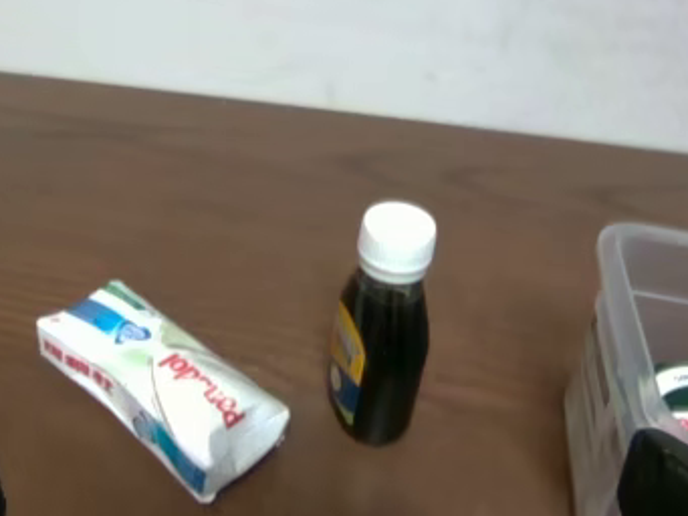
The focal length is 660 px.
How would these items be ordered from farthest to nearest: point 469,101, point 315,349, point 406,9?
1. point 469,101
2. point 406,9
3. point 315,349

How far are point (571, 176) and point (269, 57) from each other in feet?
0.924

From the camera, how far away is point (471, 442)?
0.317 metres

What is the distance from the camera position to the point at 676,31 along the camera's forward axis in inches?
21.48

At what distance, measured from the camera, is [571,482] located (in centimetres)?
30.5

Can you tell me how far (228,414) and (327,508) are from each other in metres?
0.058

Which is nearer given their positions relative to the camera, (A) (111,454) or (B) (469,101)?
(A) (111,454)

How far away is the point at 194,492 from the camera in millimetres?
266

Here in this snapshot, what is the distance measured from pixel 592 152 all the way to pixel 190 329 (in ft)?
1.318

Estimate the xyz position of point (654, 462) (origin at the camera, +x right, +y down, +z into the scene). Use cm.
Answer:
(3.7, 2.5, 8.2)

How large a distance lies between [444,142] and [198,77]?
237 millimetres

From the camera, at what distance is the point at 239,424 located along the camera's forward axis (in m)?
0.274

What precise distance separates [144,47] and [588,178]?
1.344 feet

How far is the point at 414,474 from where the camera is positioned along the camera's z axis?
0.298 m

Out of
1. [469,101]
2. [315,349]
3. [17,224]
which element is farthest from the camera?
[469,101]

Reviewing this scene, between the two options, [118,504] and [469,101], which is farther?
[469,101]

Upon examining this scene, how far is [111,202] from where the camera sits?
1.481 feet

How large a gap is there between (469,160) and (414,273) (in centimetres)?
31.7

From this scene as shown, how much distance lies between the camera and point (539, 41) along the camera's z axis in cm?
55.9

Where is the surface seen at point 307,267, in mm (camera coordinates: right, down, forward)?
(-24, 6, 413)

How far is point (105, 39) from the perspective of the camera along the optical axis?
592mm

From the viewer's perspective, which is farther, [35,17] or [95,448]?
[35,17]

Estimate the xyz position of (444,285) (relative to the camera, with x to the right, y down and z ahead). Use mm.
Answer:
(61, 17, 413)
